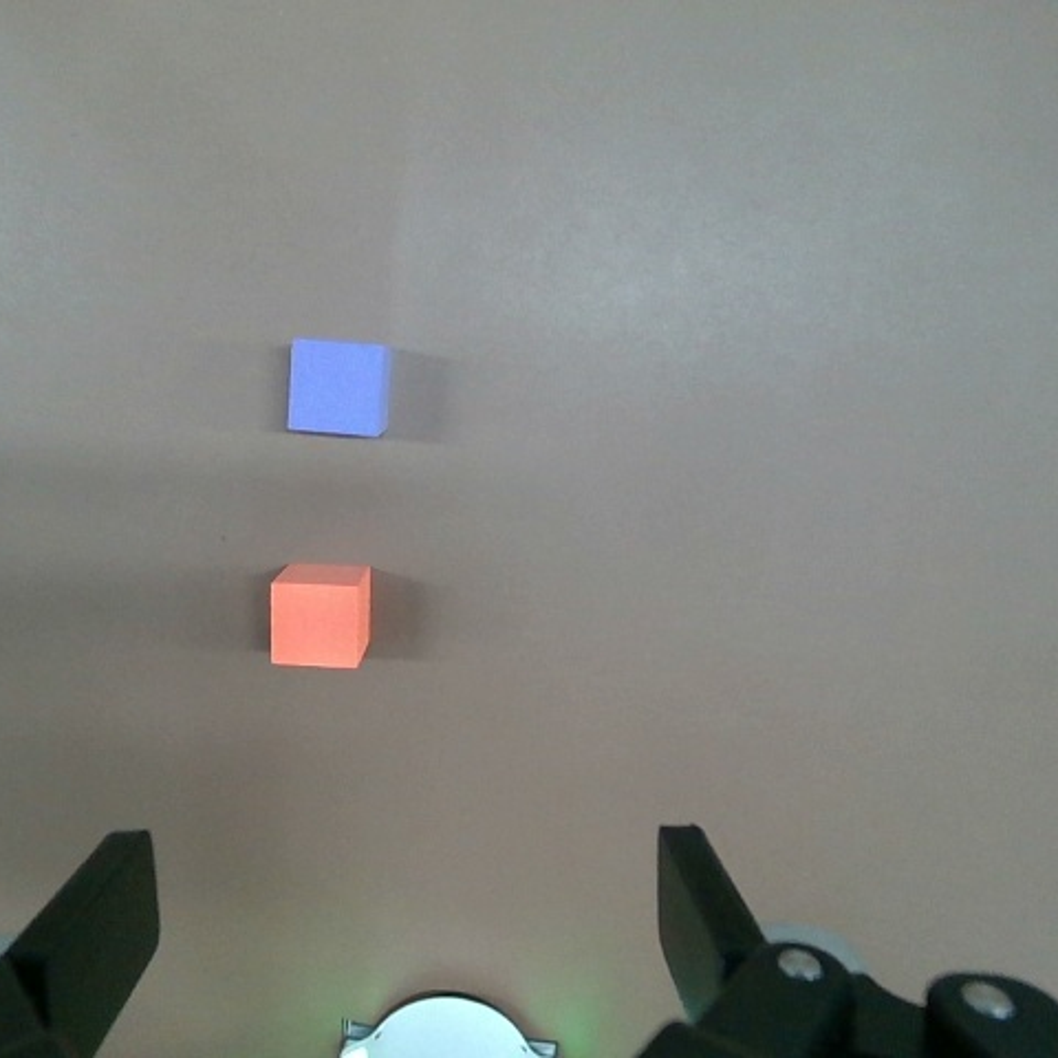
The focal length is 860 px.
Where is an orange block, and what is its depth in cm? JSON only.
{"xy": [320, 616], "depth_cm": 59.7}
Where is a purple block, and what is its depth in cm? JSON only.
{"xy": [342, 386], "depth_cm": 56.6}
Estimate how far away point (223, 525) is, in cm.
65.1
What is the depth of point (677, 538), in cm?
64.0
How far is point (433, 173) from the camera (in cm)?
59.2
